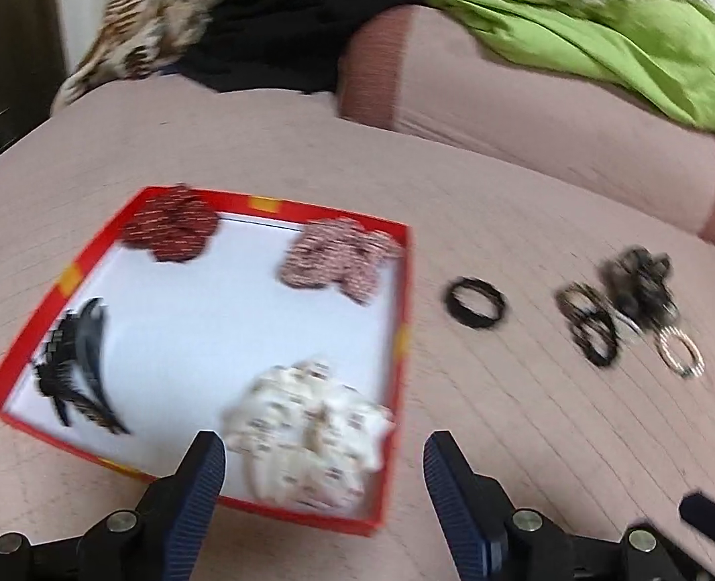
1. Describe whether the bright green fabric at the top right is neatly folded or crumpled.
The green fabric is crumpled and loosely draped.
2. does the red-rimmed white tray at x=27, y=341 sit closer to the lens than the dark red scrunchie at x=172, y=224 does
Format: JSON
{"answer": true}
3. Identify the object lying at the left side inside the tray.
It is a black hair claw clip.
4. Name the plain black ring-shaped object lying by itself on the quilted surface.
A black hair tie
